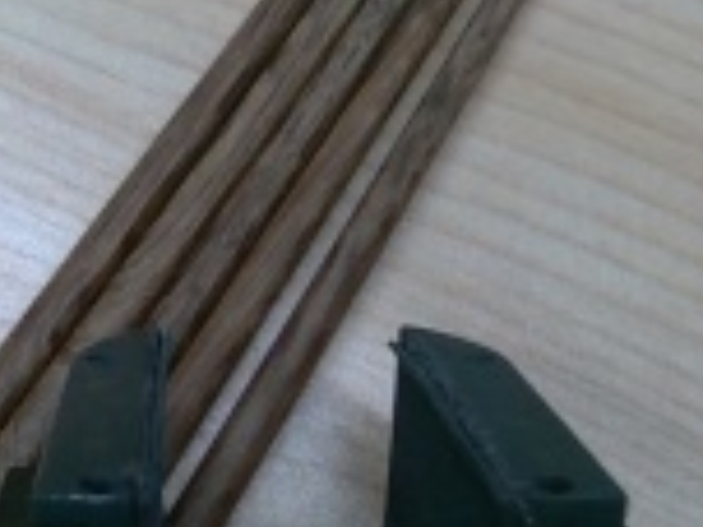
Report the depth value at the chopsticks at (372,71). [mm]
137 millimetres
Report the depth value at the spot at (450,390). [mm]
87 millimetres
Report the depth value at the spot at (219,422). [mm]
117 millimetres
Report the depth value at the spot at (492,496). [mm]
74 millimetres
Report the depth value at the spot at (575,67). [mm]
143 millimetres
